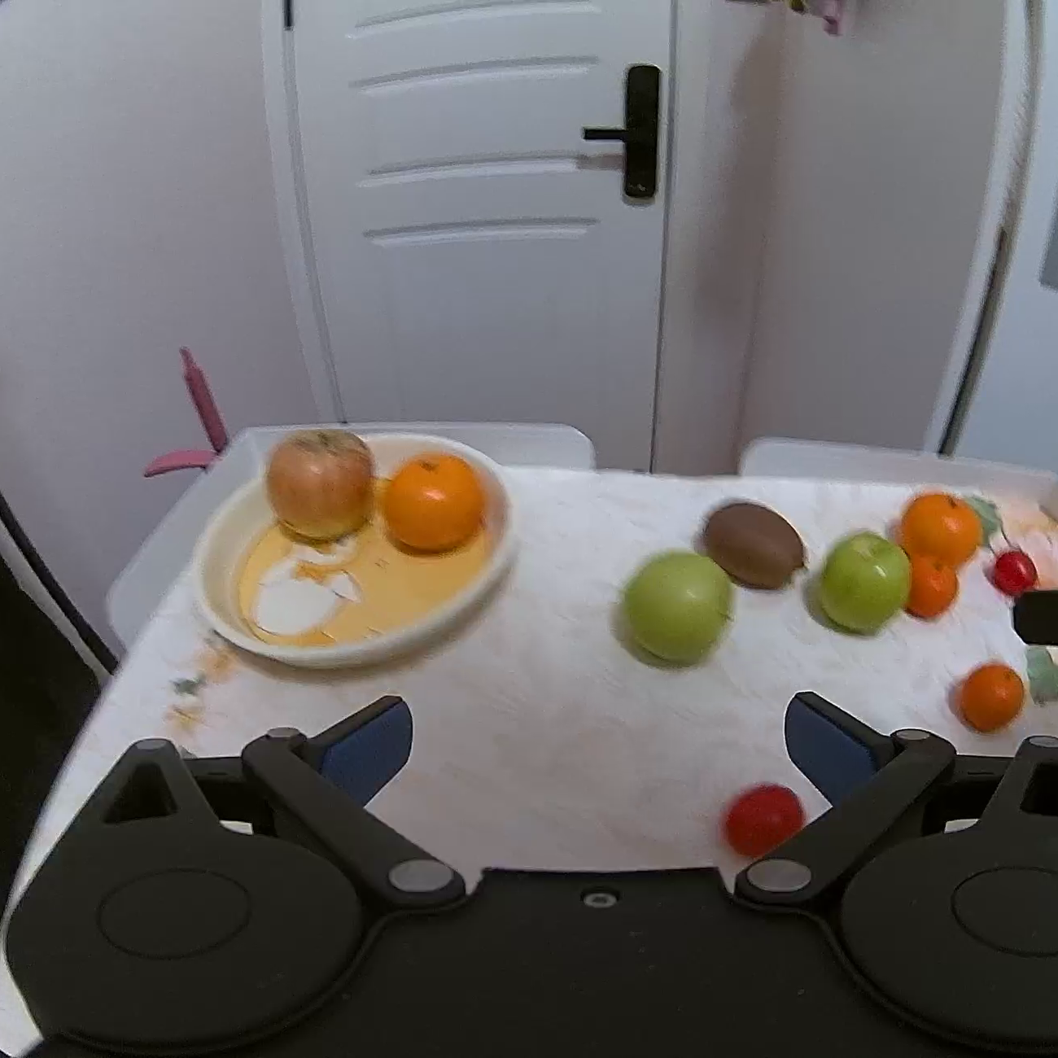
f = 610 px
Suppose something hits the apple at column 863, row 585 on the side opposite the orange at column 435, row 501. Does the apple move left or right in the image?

left

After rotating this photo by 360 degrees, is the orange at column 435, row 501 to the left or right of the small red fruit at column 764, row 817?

left

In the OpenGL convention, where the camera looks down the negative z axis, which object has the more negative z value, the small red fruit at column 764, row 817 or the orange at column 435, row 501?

the orange

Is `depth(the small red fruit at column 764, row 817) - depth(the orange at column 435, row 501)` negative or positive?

negative

